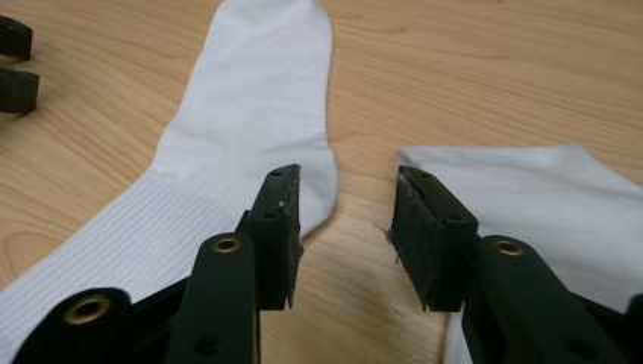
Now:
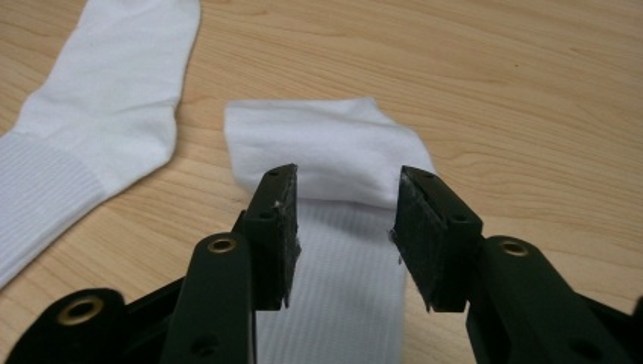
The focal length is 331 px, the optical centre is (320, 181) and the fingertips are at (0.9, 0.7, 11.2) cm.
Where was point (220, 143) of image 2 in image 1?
[381, 195]
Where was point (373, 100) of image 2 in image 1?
[584, 151]
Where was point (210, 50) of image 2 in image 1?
[349, 75]
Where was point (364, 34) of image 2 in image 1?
[532, 56]
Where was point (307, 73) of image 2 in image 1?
[471, 106]
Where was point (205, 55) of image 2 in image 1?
[345, 81]
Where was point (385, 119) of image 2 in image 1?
[624, 183]
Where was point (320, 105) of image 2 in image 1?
[517, 155]
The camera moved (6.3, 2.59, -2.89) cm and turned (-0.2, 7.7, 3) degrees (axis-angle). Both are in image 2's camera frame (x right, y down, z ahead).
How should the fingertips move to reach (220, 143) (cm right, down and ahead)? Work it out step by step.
Match in image 1: (381, 195)
Lens distortion: small
With the camera's turn undone = (381, 195) rotated by (0.2, -7.7, -3) degrees = (336, 192)
Parallax in x = 336 - 220 = 116 px
Pixels from centre = 336 - 320 = 16 px
Depth = (focal length * move right - pixels from centre * move ahead) / parallax = (331 * 6.3 - 16 * (-2.89)) / 116 = (2085.3 - (-46.24)) / 116 = 2131.54 / 116 = 18.4 cm
Right of the camera = (x - centre x) * depth / focal length = (220 - 320) * 18.4 / 331 = -5.6 cm
Down from the camera = (y - centre y) * depth / focal length = (143 - 181) * 18.4 / 331 = -2.1 cm
Offset = (right, down, depth) - fingertips = (-5.6, -2.1, 18.4) - (0.9, 0.7, 11.2) = (-6.5, -2.8, 7.2) cm
Would the fingertips close on that exact spot? no
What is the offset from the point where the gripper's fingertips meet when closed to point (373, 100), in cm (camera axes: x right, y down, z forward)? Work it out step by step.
Match in image 1: (584, 151)
Lens distortion: small
With the camera's turn undone = (584, 151) rotated by (0.2, -7.7, -3) degrees = (516, 141)
Parallax in x = 516 - 373 = 143 px
Pixels from centre = 516 - 320 = 196 px
Depth = (focal length * move right - pixels from centre * move ahead) / parallax = (331 * 6.3 - 196 * (-2.89)) / 143 = (2085.3 - (-566.44)) / 143 = 2651.74 / 143 = 18.5 cm
Right of the camera = (x - centre x) * depth / focal length = (373 - 320) * 18.5 / 331 = 3.0 cm
Down from the camera = (y - centre y) * depth / focal length = (100 - 181) * 18.5 / 331 = -4.5 cm
Offset = (right, down, depth) - fingertips = (3.0, -4.5, 18.5) - (0.9, 0.7, 11.2) = (2.1, -5.2, 7.3) cm
Would the fingertips close on that exact spot? no
